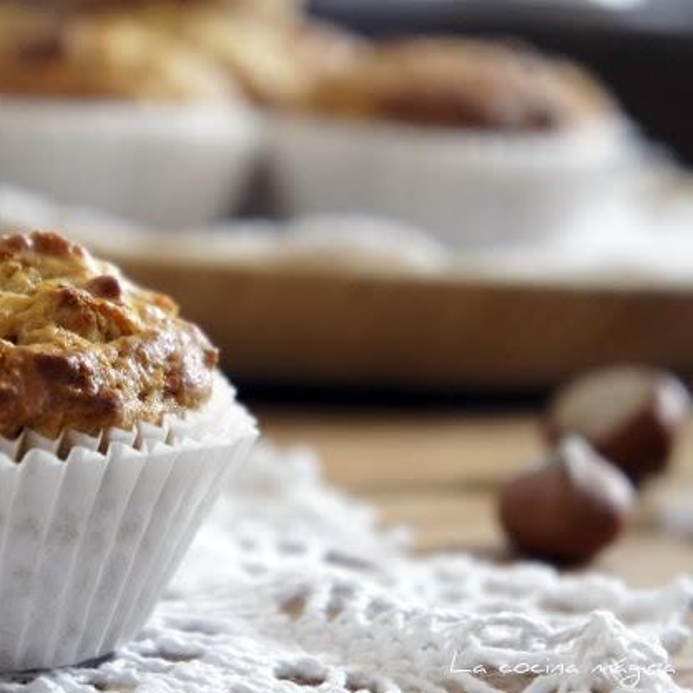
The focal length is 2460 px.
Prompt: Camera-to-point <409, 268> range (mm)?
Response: 407 millimetres

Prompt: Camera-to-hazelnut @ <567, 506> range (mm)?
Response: 330 millimetres

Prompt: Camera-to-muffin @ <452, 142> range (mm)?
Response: 459 millimetres

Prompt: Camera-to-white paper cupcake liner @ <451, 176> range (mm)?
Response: 463 millimetres

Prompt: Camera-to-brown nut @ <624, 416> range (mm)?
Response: 365 millimetres

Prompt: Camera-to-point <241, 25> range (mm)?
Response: 523 millimetres

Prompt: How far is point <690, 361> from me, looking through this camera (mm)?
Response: 433 millimetres

